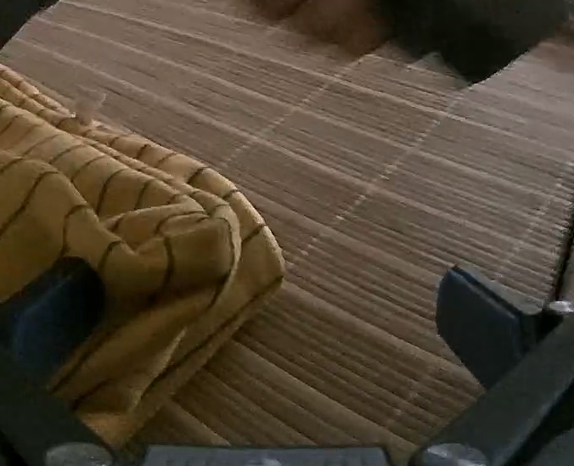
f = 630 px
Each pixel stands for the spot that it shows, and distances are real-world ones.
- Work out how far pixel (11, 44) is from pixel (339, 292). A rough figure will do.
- 30 cm.
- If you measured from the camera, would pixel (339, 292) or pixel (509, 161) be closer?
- Pixel (339, 292).
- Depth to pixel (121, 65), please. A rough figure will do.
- 34 cm.
